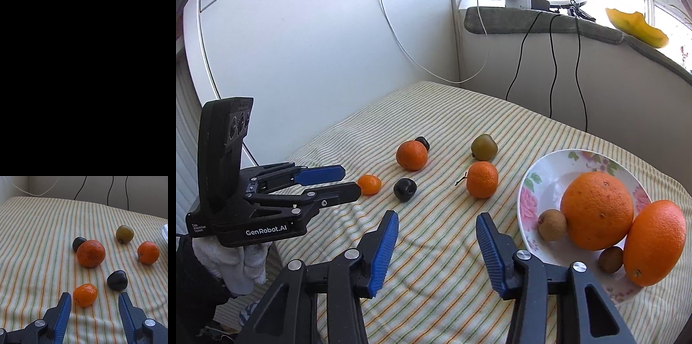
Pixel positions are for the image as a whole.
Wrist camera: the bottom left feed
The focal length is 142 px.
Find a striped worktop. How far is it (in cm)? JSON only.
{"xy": [17, 249], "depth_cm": 19.1}
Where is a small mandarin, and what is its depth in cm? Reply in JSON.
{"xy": [85, 294], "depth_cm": 14.0}
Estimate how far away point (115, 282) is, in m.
0.165
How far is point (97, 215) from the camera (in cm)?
31.3
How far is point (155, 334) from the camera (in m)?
0.063
